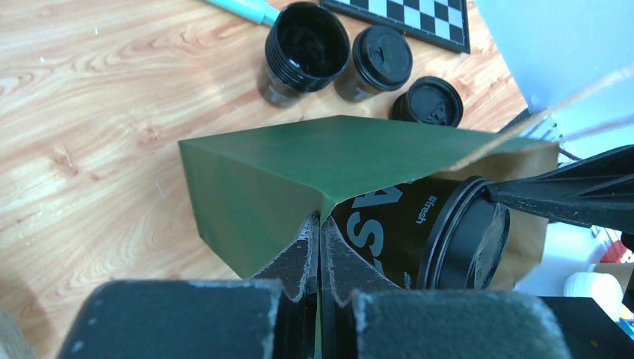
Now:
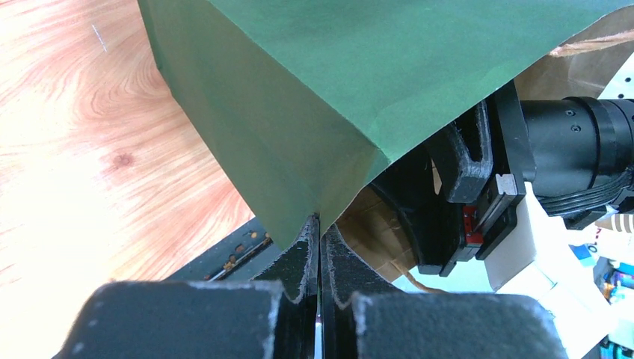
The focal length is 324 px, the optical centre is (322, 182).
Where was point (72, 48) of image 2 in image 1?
[141, 200]
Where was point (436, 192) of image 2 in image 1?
hidden
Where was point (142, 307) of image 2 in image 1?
on the gripper
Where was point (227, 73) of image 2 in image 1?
[245, 234]
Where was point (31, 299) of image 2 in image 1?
out of view
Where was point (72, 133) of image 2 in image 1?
[137, 262]
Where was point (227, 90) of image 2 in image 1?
[246, 243]
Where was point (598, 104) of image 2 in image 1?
moved
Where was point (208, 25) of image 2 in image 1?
[233, 205]
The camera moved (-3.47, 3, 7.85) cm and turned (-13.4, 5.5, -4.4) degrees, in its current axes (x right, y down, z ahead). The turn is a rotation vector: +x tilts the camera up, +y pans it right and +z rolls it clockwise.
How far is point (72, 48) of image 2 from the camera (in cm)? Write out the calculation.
Same point in image 1: (141, 200)
Lens distortion: small
With the camera's turn undone = (141, 200) rotated by (13.4, -5.5, 4.4) degrees = (95, 106)
Parallax in y = 106 - 48 = 58 px
Pixels from centre = 106 - 182 = -76 px
Depth = (focal length * move down - pixels from centre * move ahead) / parallax = (324 * 3 - (-76) * 7.85) / 58 = (972 - (-596.6)) / 58 = 1568.6 / 58 = 27.0 cm
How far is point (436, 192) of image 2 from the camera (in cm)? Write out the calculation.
Same point in image 1: hidden, so can't triangulate
Estimated depth: about 21.2 cm
